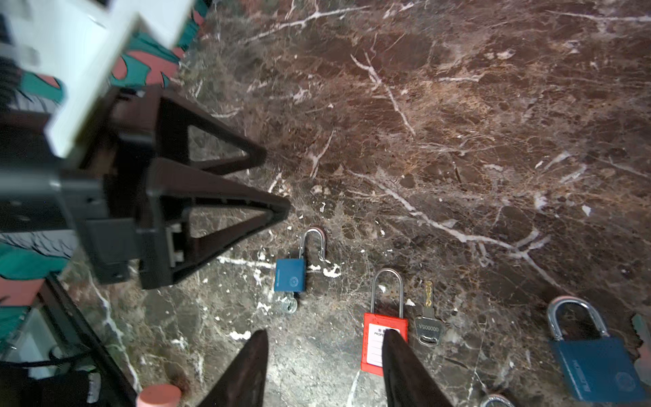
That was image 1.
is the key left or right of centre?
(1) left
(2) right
(2)
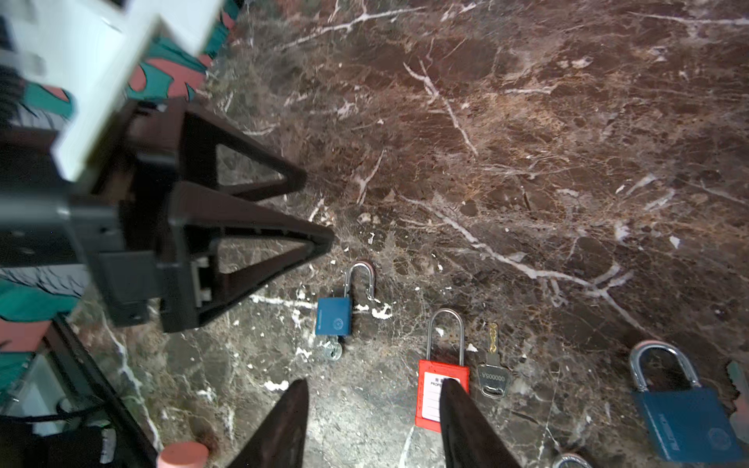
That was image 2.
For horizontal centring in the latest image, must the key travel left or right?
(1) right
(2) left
(2)
